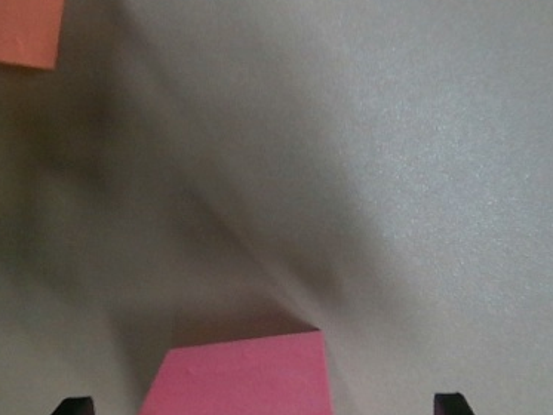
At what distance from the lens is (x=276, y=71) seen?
0.198m

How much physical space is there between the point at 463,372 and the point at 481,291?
33 millimetres

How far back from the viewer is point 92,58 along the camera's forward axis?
20.1 centimetres

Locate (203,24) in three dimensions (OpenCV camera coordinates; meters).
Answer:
(-0.025, -0.063, 0.196)

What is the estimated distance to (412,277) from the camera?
0.210 metres

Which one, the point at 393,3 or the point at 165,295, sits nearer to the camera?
the point at 393,3

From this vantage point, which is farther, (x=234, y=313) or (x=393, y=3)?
(x=234, y=313)

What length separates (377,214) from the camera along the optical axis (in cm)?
20.6

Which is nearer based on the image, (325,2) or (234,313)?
(325,2)

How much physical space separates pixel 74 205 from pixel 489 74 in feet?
0.508

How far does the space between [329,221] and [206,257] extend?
47 mm

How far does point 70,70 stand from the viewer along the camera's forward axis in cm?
20.2

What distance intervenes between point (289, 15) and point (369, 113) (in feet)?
0.142

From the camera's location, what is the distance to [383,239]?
0.681 feet

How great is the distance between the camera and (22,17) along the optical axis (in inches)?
6.98

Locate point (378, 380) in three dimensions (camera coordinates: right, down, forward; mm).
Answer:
(39, 66, 218)

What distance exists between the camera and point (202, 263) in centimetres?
21.3

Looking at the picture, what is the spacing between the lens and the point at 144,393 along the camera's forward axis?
0.734ft

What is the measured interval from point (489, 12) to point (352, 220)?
8.6cm

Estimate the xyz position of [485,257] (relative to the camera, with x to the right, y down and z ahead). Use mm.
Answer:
(77, 18, 207)

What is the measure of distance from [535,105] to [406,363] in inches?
4.16
